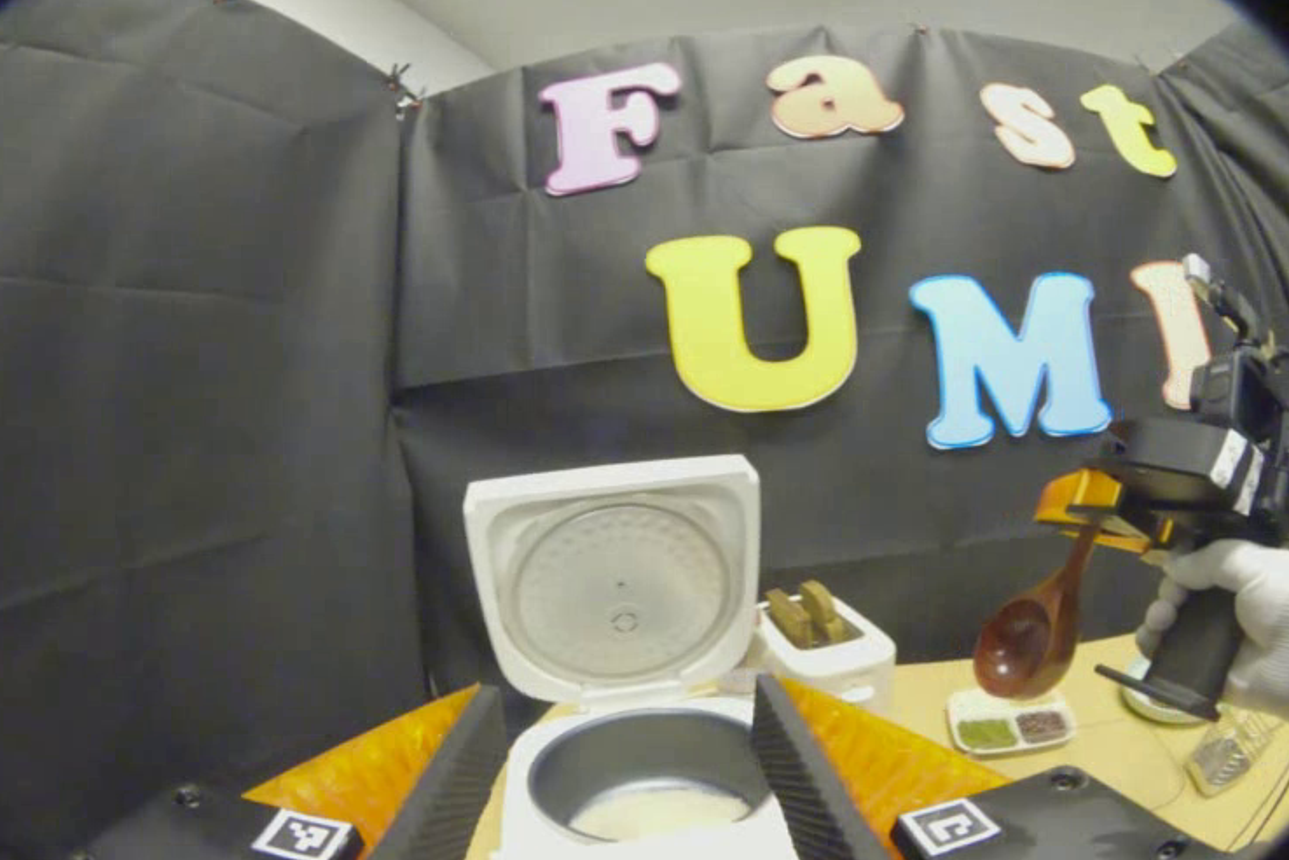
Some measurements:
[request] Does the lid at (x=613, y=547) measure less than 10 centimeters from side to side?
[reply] nope
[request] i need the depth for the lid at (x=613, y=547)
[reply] Looks like 478 millimeters.
